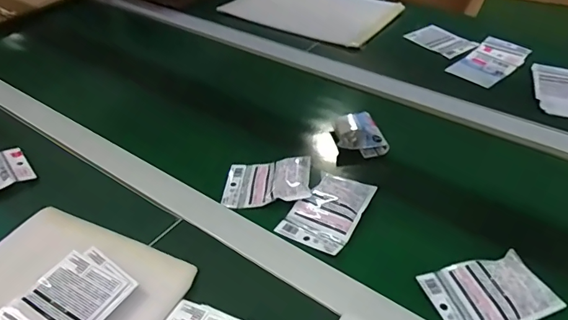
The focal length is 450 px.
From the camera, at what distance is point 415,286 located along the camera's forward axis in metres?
0.543

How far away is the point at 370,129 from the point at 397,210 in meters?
0.177

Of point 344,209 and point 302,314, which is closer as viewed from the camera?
point 302,314

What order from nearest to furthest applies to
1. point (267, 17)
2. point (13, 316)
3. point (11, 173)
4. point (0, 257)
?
1. point (13, 316)
2. point (0, 257)
3. point (11, 173)
4. point (267, 17)

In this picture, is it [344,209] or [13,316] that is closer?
[13,316]

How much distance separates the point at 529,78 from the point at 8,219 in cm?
95.5

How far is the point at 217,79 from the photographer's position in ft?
2.643

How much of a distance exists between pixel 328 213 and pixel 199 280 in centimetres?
19.6

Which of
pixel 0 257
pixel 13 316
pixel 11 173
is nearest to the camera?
pixel 13 316

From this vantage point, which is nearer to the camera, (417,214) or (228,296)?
(228,296)

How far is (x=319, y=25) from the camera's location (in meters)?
1.292

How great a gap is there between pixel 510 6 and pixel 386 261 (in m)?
0.977

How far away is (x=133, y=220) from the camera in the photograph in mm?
1089

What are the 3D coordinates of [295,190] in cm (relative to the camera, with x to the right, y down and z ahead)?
(1.7, 4.4, 65.2)

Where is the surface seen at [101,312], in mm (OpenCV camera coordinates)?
(-200, 168, 498)

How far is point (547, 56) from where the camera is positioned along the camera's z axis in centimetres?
106.1

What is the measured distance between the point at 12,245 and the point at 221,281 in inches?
10.80

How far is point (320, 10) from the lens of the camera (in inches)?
50.66

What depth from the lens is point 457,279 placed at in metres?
0.546

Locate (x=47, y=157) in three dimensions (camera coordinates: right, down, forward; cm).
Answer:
(-43.0, -0.4, 82.7)

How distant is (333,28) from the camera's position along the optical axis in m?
1.313

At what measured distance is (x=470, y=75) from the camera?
897mm

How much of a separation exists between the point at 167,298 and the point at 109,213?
583mm
